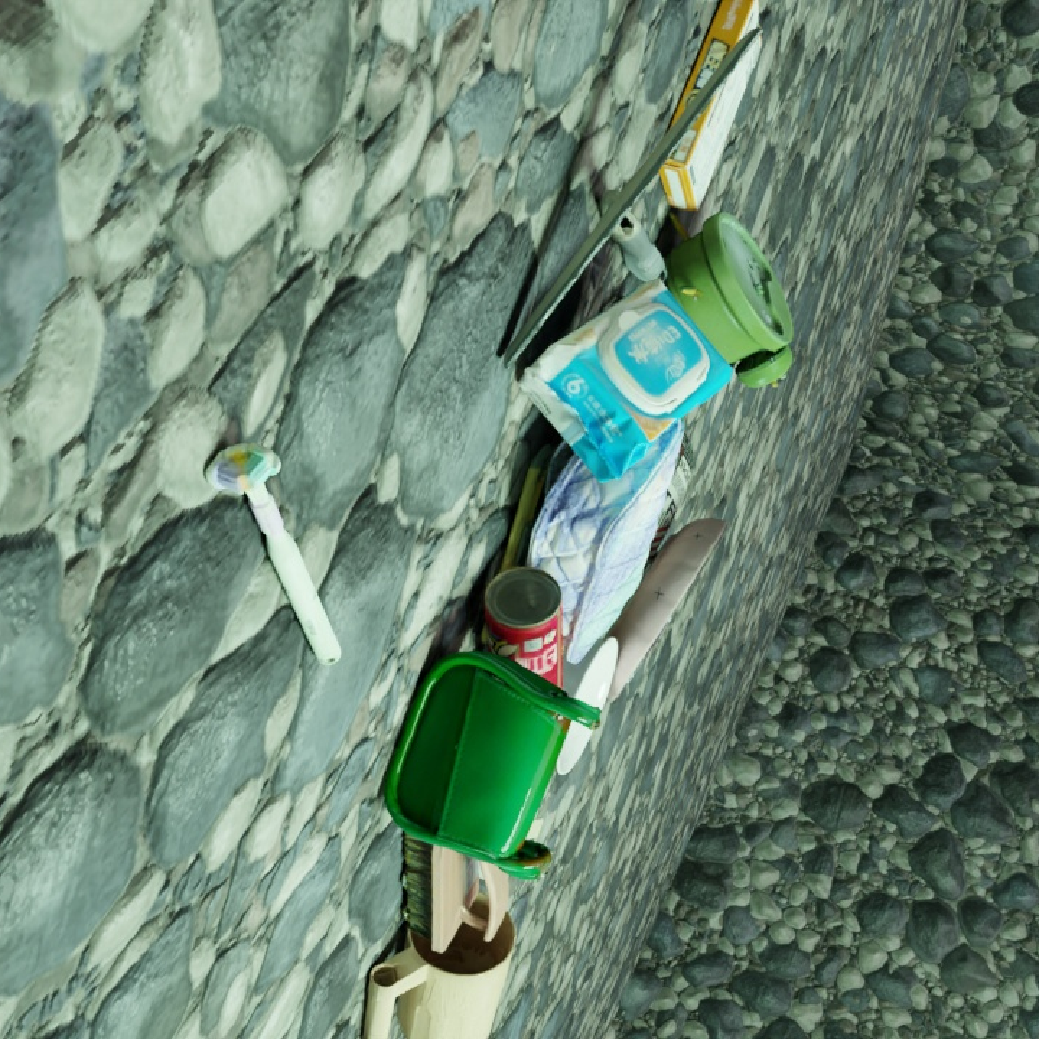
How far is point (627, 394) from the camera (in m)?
0.82
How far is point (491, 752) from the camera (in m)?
0.83
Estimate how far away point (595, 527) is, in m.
0.92
